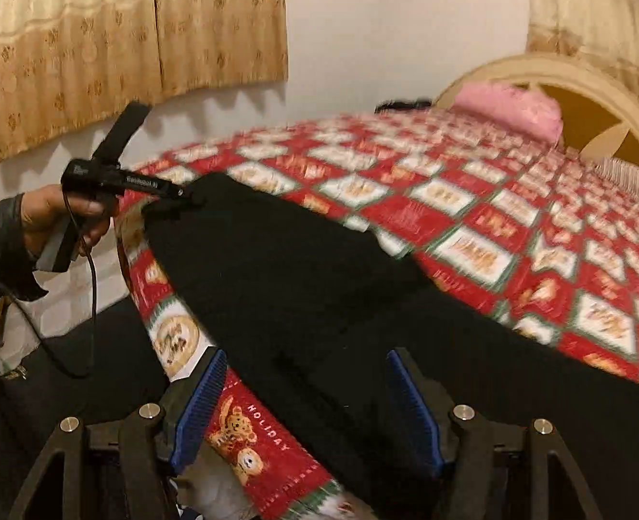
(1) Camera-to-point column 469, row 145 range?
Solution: 70.0 cm
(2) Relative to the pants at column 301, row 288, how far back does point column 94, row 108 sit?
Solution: 67.0 cm
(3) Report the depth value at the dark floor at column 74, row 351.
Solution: 25.0 cm
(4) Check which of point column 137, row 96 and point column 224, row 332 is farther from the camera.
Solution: point column 137, row 96
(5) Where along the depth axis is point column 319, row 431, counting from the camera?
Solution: 13.8 cm
